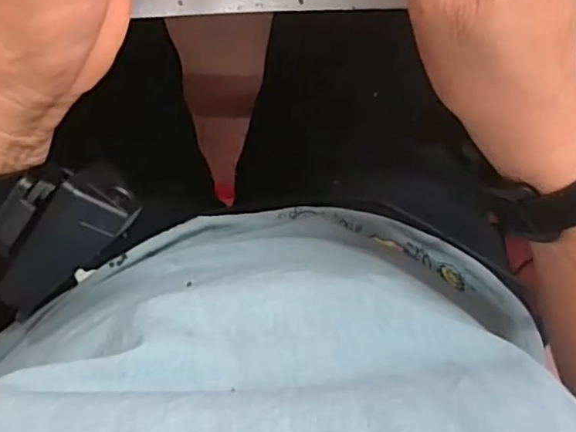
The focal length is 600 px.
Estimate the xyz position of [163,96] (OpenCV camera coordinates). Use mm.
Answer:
(-118, -116, 577)

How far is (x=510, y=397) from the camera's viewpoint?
238 mm

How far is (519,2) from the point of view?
19.1 centimetres

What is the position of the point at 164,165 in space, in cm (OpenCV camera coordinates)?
(-11.5, -4.9, 57.4)

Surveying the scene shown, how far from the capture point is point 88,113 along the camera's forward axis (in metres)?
0.549

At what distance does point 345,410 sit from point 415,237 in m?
0.202

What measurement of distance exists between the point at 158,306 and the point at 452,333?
0.463ft

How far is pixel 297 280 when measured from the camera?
299 millimetres

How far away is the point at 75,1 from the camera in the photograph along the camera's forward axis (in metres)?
0.204

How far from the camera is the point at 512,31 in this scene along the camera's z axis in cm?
19.6

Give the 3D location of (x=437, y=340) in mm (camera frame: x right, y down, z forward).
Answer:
(72, 59, 287)

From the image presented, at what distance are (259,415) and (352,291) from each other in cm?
8.8

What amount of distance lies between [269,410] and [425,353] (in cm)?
8.9

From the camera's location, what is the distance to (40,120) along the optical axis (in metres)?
0.247

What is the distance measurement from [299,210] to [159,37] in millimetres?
257

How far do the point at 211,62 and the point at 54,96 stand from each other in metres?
0.872

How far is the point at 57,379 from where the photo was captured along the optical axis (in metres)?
0.248

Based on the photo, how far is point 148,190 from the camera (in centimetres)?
56.0
